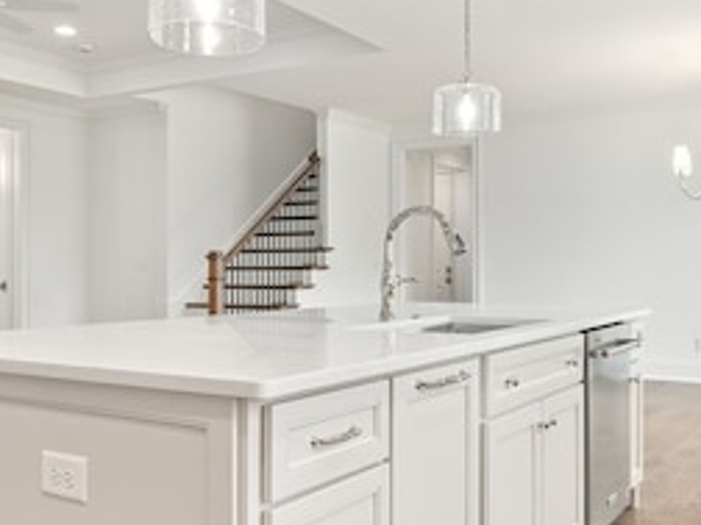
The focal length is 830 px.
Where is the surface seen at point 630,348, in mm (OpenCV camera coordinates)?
(1170, 361, 3387)

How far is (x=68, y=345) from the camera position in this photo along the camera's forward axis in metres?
1.84

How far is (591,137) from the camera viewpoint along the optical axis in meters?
7.94

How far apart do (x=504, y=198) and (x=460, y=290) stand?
1212 mm

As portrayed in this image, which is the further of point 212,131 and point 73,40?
point 212,131

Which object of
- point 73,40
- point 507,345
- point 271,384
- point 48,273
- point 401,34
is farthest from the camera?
point 48,273

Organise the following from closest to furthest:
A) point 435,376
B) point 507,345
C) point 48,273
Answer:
point 435,376 → point 507,345 → point 48,273

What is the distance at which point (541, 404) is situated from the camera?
2542 millimetres

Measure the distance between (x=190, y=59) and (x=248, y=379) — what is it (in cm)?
594

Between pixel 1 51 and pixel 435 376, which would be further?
pixel 1 51

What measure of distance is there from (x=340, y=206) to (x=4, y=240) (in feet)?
10.4

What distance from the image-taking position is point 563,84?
6.83 meters

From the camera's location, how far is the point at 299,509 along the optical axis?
1.48 m

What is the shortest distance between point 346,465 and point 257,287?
674 centimetres

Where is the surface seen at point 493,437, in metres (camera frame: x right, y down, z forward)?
(0.39, 0.48, 2.22)

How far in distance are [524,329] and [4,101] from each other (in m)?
6.54

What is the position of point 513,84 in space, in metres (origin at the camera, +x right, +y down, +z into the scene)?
(1.36, -1.46, 6.83)

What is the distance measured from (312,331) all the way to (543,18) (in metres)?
3.46

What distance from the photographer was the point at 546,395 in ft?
8.46

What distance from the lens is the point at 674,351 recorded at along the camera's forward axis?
7445mm

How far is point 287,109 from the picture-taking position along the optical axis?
9387 millimetres

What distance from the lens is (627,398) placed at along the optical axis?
11.1ft

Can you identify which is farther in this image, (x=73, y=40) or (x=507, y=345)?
(x=73, y=40)
